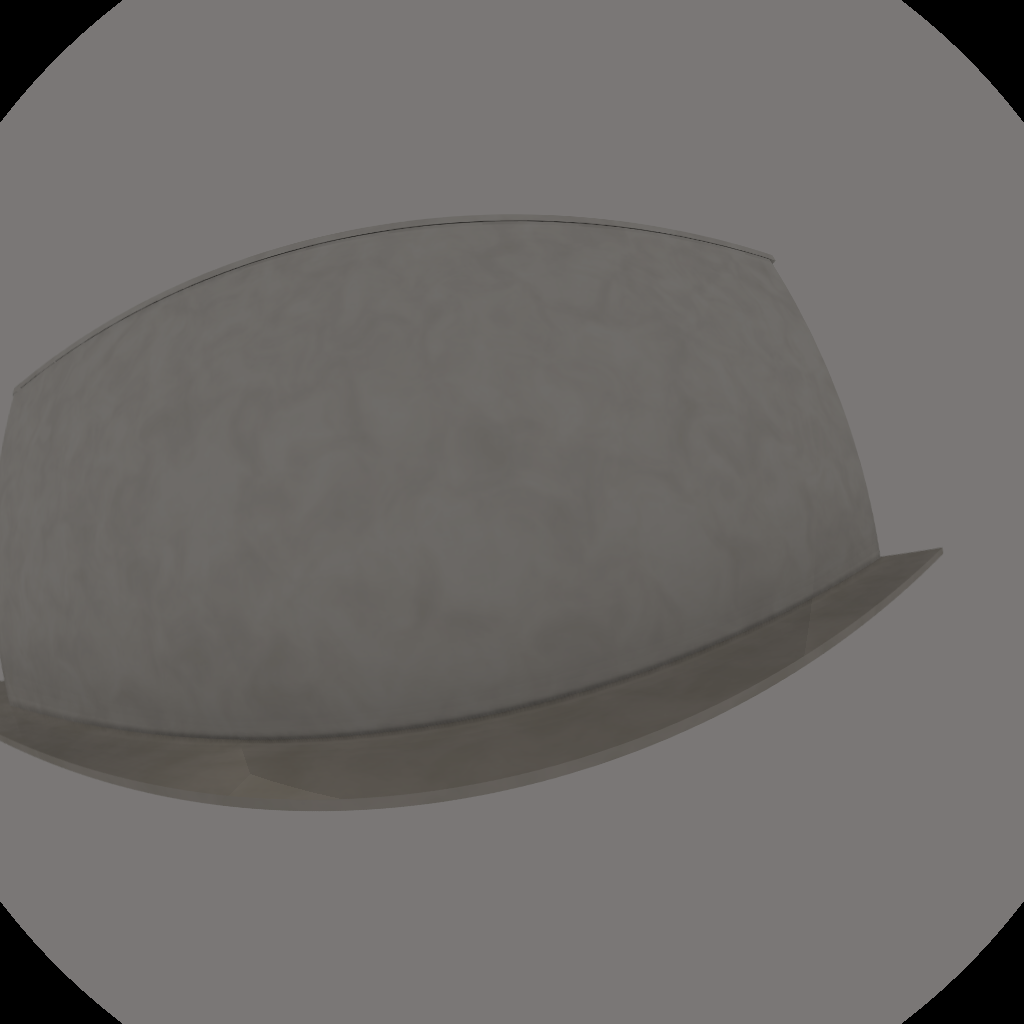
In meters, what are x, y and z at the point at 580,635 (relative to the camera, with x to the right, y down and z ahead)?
(0.336, 0.606, 1.818)

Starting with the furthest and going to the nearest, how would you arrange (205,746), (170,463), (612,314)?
1. (612,314)
2. (170,463)
3. (205,746)

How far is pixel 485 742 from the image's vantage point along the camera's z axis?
136.8 cm

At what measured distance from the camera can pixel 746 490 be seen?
2117 millimetres

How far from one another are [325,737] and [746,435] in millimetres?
3020

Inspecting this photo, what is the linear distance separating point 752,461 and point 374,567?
91.41 inches

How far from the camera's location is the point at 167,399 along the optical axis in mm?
1691

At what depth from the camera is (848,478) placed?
2.331m

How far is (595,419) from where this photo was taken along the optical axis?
203.7cm

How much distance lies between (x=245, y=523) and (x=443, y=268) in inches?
74.91

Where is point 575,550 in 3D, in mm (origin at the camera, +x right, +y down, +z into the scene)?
(313, 190, 1890)

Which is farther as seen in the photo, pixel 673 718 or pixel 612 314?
pixel 612 314

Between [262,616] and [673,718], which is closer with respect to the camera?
[673,718]

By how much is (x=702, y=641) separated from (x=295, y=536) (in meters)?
2.220

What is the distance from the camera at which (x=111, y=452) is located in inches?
61.56

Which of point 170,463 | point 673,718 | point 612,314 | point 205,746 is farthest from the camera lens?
point 612,314

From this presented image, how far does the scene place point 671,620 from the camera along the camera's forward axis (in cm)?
189.8

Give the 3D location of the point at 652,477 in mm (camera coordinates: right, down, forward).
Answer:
(770, -189, 2026)

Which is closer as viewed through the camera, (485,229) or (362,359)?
(362,359)

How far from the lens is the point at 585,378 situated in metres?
2.077

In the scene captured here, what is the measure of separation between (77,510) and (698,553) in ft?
13.370

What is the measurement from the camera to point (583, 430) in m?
2.014

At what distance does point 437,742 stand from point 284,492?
1395 millimetres
